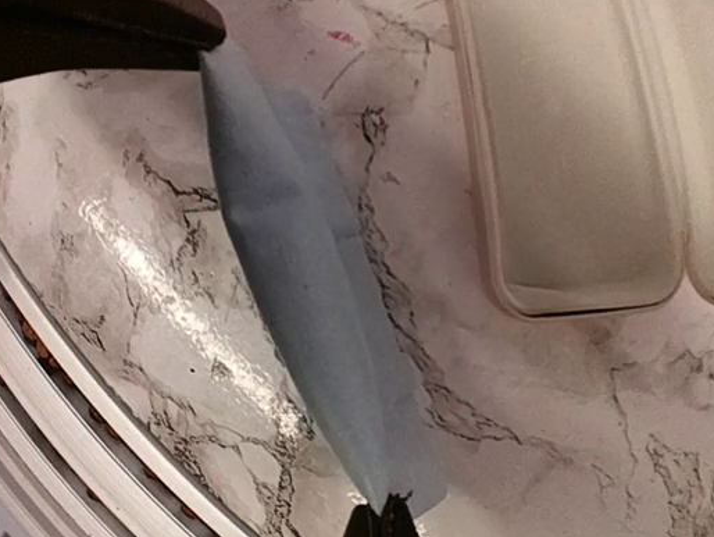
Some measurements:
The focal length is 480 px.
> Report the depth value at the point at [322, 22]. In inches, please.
6.1 in
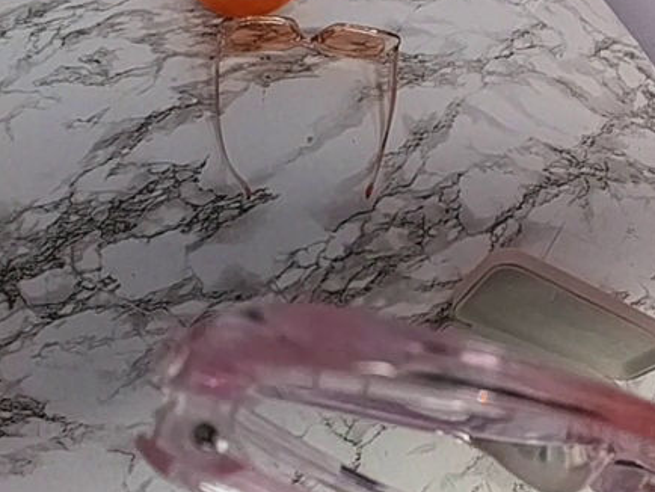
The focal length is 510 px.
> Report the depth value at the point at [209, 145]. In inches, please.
14.1 in
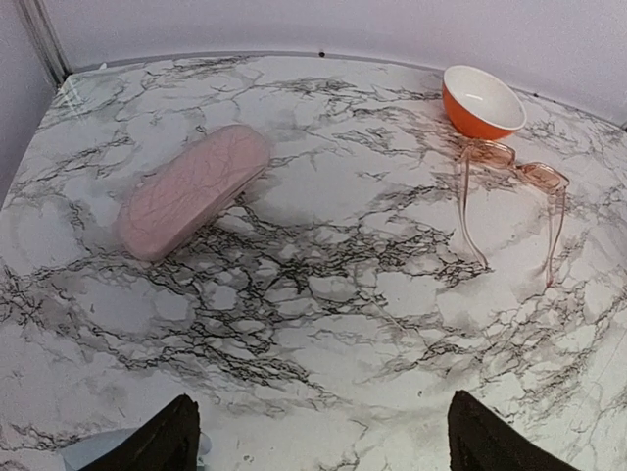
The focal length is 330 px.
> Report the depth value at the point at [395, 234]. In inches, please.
12.0 in
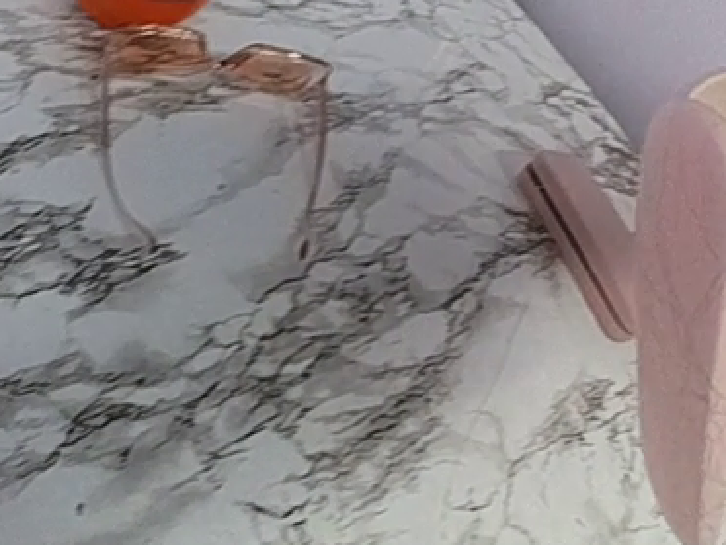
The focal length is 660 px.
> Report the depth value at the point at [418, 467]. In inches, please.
13.1 in
